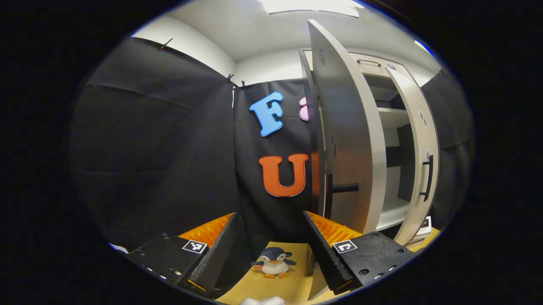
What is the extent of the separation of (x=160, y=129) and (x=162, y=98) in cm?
17.8

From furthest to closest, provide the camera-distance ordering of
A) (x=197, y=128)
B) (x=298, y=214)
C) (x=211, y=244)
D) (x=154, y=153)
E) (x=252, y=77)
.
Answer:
(x=252, y=77)
(x=298, y=214)
(x=197, y=128)
(x=154, y=153)
(x=211, y=244)

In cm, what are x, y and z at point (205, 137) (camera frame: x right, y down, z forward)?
(-37.0, -10.7, 69.9)

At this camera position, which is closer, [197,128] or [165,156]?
[165,156]

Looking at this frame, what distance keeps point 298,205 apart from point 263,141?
562 mm

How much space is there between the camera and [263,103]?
3.109 feet

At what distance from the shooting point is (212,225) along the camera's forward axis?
0.106 metres

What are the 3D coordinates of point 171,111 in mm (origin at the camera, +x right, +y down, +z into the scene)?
(-487, -237, 502)

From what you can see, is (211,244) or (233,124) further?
(233,124)

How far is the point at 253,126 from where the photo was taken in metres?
0.956

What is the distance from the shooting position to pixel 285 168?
2.935 ft

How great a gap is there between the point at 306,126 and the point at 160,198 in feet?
3.188

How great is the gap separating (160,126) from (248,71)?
1367mm

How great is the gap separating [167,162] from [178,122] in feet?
0.758

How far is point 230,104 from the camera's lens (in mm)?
912

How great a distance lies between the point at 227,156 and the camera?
845mm

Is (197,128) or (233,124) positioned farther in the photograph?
(233,124)

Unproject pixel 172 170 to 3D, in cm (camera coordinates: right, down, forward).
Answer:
(-46.0, 8.7, 51.1)

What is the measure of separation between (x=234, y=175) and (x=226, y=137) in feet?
0.959

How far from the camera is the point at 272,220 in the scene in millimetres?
880

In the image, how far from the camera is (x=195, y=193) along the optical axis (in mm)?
600

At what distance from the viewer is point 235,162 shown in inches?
37.05

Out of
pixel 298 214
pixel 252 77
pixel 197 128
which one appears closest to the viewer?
pixel 197 128
